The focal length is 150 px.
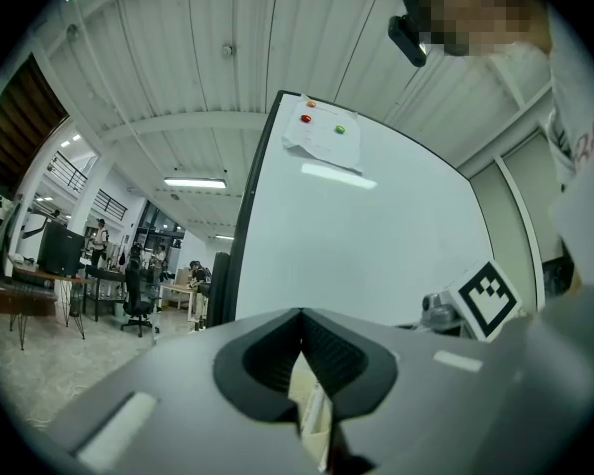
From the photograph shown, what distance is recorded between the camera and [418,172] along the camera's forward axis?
38.4cm

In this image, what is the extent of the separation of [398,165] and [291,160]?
323 millimetres

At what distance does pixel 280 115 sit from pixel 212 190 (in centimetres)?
297.6

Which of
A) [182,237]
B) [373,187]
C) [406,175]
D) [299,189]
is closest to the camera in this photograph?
[299,189]

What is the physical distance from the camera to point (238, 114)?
4.336ft

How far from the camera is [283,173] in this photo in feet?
0.90

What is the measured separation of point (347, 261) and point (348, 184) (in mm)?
163

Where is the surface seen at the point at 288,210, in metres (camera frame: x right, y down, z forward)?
(-0.015, -0.046, 0.254)

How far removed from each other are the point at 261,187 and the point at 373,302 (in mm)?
281

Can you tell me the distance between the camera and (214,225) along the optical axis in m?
3.89

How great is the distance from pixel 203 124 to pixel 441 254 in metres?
2.13

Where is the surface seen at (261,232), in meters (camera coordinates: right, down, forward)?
(-0.056, -0.008, 0.233)

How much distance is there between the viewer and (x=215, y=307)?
17.7 centimetres

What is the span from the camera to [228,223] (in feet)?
12.57

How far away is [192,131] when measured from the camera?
1.50 metres

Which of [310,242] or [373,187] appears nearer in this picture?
[310,242]

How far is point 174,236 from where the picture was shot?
372.4cm

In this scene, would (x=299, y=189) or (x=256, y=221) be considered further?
(x=299, y=189)

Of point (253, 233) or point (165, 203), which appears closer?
point (253, 233)

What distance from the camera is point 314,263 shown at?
0.774ft

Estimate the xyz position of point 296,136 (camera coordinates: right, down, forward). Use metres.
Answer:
(-0.003, -0.234, 0.311)

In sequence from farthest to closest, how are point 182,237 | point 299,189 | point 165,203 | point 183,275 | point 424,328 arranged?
point 182,237 > point 183,275 > point 165,203 > point 299,189 > point 424,328

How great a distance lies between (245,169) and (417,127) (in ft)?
8.00
